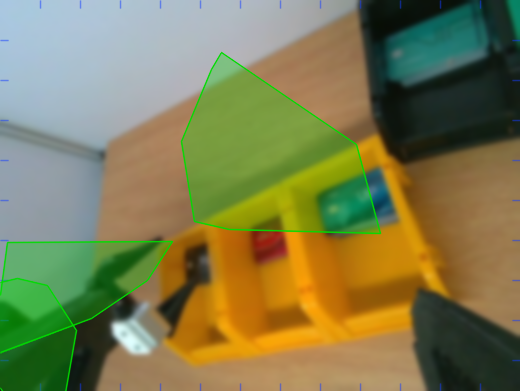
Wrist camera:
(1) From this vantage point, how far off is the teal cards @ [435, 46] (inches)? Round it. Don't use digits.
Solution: thirteen inches
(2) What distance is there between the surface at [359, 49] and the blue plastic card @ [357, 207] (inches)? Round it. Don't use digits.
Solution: nine inches
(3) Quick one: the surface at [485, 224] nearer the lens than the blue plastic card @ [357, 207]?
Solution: yes
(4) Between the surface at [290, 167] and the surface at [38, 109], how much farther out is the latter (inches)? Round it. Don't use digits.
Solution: nine inches
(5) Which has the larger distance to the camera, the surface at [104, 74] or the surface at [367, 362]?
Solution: the surface at [104, 74]
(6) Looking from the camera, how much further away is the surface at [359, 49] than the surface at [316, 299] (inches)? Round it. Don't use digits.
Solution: four inches
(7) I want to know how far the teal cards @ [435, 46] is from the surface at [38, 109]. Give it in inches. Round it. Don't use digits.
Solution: thirty inches
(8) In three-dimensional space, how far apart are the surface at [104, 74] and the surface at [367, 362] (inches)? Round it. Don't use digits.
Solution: twenty-four inches
